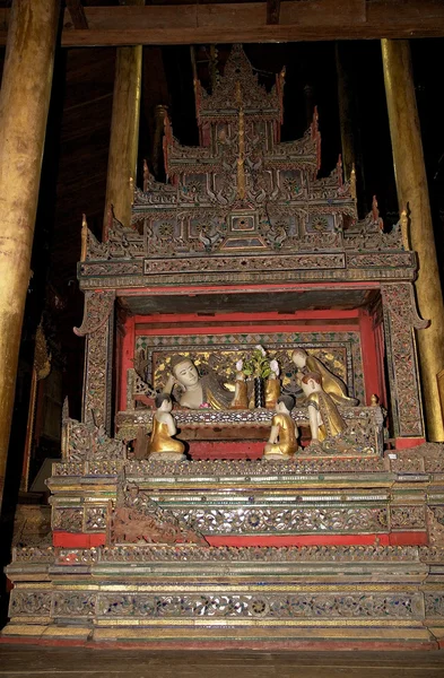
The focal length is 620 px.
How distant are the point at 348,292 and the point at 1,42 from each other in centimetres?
606

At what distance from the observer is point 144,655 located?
4.43m

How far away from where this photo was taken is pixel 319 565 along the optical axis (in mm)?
5047

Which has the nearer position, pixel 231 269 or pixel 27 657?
pixel 27 657

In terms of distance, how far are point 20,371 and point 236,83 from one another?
5841 mm

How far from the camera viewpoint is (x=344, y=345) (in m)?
7.61

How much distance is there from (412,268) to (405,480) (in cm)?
222

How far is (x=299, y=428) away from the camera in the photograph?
23.4 ft

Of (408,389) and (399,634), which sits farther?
(408,389)

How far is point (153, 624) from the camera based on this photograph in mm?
4898

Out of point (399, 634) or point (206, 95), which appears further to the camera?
point (206, 95)

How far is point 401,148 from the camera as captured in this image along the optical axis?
9.28 meters

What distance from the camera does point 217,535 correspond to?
5.62m

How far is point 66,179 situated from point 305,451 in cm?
1048

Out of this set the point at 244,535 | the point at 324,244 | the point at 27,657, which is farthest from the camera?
the point at 324,244

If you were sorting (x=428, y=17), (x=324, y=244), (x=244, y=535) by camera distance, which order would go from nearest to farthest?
(x=244, y=535)
(x=324, y=244)
(x=428, y=17)

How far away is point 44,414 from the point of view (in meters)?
11.8

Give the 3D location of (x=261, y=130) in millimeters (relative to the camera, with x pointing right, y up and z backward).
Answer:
(486, 2564, -7574)

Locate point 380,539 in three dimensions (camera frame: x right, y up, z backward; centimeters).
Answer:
(144, -183, -562)

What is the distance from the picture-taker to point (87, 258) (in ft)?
21.8

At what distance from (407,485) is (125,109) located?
7.72 meters

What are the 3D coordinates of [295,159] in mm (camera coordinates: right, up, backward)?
(868, 2116, -7277)

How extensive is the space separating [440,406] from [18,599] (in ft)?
17.4
